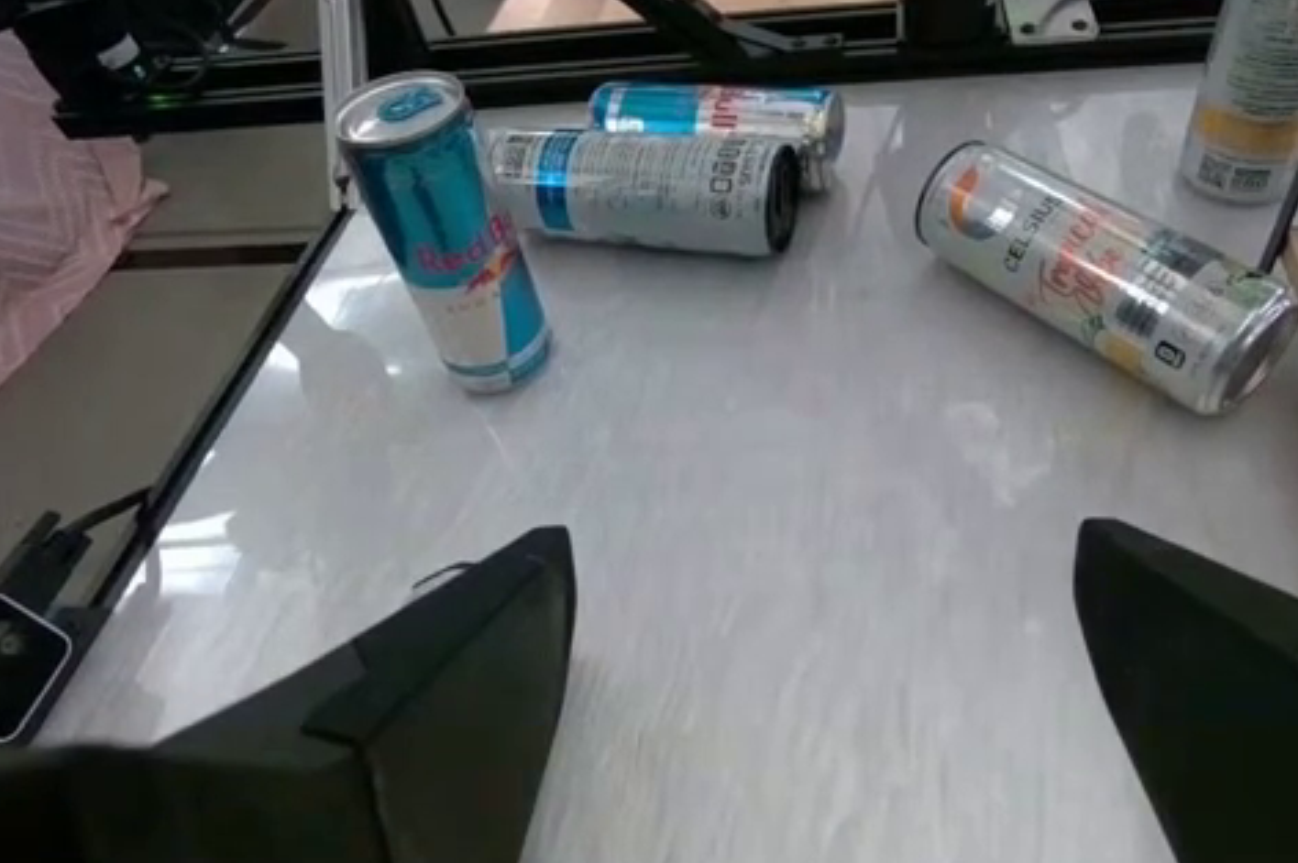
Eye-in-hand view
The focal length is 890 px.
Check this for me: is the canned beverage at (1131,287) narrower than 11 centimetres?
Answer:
Yes.
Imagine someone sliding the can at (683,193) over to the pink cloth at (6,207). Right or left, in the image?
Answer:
Left.
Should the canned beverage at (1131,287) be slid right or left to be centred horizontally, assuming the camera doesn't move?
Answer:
Left.
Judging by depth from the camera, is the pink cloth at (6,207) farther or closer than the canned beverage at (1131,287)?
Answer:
Farther.
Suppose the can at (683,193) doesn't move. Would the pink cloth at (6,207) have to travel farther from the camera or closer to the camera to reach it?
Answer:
Closer.
